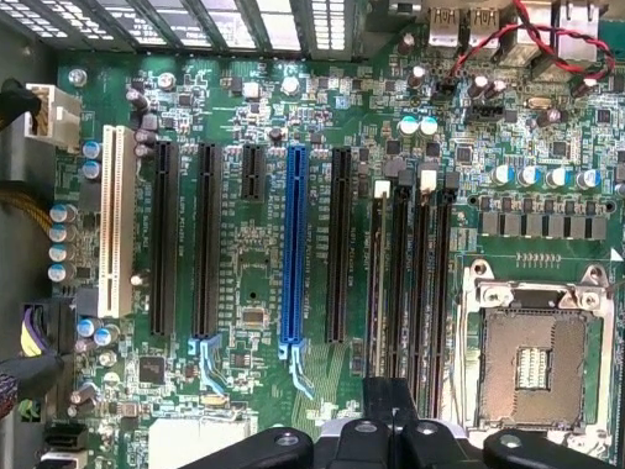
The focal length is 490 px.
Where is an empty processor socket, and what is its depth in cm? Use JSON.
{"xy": [532, 367], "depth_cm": 23.3}
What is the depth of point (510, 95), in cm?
23.1
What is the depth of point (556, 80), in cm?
23.0
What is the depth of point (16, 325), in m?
0.216
